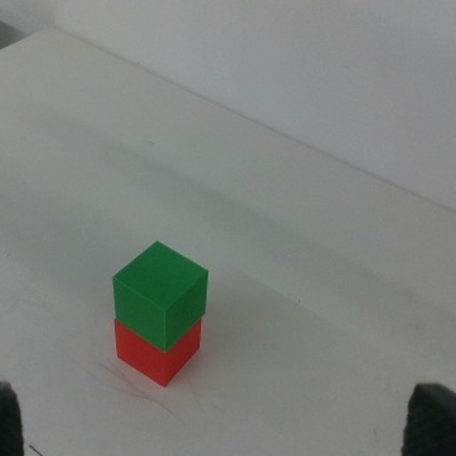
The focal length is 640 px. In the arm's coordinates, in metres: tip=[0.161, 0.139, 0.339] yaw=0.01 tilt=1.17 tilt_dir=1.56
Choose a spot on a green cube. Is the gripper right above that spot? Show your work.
Green cube: at (162, 282)
Going straight down, the gripper lands: below the picture
Gap right in the picture ≈ -0.013 m
Gap up in the picture ≈ 0.250 m
Picture right, in the arm's axes = (cos(yaw), sin(yaw)) = (cos(0.01), sin(0.01)) = (1.000, 0.010)
Picture up, in the arm's axes = (-sin(yaw), cos(yaw)) = (-0.010, 1.000)
Move = gap right × picture right + gap up × picture up = -0.013 × (1.000, 0.010) + 0.250 × (-0.010, 1.000) = (-0.015, 0.250) m
Goal = tip + move = (0.161, 0.139) + (-0.015, 0.250) = (0.146, 0.389) m
Length of the move = √((-0.015)² + 0.250²) = 0.250 m
Lined up (within 0.02 m)? 0.250 ≥ 0.02, so no
